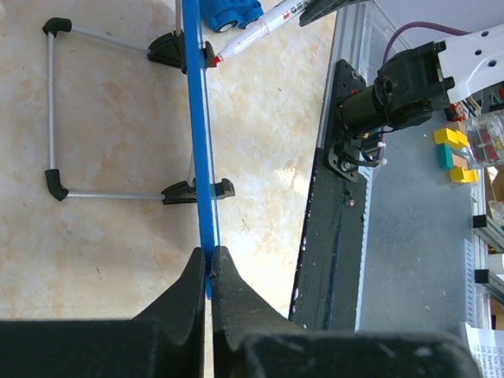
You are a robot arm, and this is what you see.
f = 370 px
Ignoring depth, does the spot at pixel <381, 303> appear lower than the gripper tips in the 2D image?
Yes.
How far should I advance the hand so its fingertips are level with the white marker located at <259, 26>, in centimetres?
11.6 cm forward.
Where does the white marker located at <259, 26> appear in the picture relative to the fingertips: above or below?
The white marker located at <259, 26> appears above the fingertips in the picture.
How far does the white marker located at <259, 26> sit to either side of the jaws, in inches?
It's 1.0 in right.
